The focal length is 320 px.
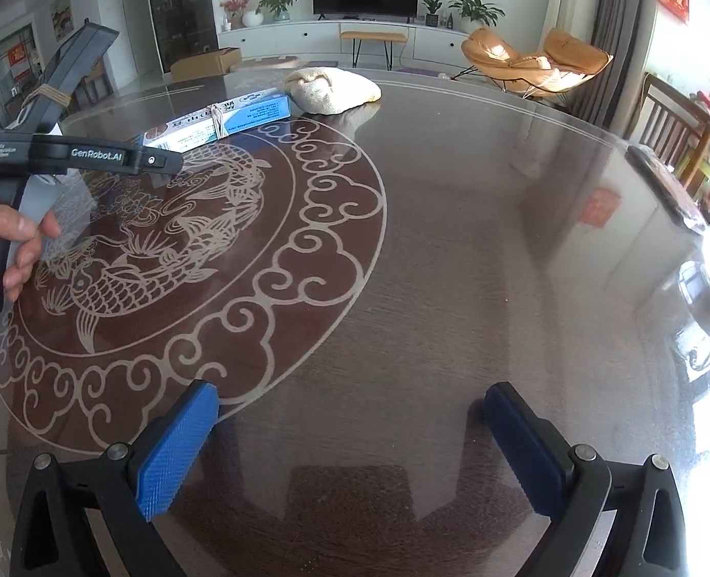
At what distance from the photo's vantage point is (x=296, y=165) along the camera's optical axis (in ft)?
0.668

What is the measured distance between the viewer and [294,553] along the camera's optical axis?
76mm

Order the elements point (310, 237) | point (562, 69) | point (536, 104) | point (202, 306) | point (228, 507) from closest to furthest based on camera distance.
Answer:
point (228, 507)
point (202, 306)
point (310, 237)
point (536, 104)
point (562, 69)

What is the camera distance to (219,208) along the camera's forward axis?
6.94 inches

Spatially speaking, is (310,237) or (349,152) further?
(349,152)

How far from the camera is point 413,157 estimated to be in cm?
21.3

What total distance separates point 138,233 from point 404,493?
20.3 centimetres

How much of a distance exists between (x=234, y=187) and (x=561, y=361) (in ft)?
0.698

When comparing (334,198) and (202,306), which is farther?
(334,198)

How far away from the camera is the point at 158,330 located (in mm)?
125

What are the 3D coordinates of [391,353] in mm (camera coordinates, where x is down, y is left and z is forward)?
(26, -15, 123)

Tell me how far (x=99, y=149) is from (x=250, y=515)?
208mm

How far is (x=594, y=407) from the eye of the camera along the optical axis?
0.345 ft

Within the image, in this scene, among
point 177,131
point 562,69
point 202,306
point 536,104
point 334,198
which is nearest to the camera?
point 202,306

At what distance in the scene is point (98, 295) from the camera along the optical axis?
5.36 inches

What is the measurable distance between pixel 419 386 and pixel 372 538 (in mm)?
60

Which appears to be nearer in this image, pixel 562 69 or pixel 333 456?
pixel 333 456

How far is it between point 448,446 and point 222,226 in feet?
0.518

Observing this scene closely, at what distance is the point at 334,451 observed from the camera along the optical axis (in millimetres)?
100

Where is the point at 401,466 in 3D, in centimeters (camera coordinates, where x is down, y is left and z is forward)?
(6.2, -1.7, 9.7)

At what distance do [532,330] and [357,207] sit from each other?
0.115 m

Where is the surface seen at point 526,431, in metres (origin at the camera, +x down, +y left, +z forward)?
(0.042, -0.051, 0.076)

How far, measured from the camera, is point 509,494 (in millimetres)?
87
